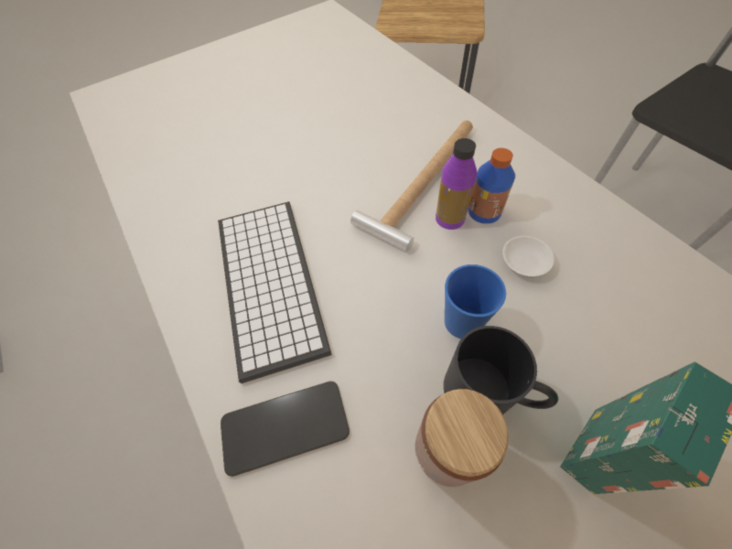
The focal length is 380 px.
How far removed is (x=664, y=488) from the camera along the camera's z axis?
314 millimetres

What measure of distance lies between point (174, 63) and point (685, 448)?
1218mm

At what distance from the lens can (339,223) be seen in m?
0.659

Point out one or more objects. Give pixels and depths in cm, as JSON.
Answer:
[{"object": "hammer", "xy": [409, 197], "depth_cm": 65.1}, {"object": "box", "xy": [656, 435], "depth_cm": 29.0}, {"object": "bottle", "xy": [457, 185], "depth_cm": 55.2}, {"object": "bowl", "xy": [528, 255], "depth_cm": 59.8}]

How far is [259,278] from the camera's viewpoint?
58.7 centimetres

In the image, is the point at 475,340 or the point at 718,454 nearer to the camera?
the point at 718,454

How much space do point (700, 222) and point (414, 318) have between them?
62.64 inches

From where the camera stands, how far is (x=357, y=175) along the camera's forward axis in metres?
0.721

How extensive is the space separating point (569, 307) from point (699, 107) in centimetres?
111.1

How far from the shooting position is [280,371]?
52.0cm

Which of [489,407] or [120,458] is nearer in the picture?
[489,407]

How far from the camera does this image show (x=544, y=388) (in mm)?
403

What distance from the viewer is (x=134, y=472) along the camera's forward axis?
1124mm

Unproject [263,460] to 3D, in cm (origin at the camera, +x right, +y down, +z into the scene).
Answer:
(-12.4, 22.7, 45.7)

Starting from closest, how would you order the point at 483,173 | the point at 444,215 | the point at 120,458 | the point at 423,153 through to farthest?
the point at 483,173
the point at 444,215
the point at 423,153
the point at 120,458

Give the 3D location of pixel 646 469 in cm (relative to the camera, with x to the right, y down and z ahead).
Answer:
(23.6, 16.4, 31.6)

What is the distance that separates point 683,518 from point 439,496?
0.864ft

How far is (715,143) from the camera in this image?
1.077 meters
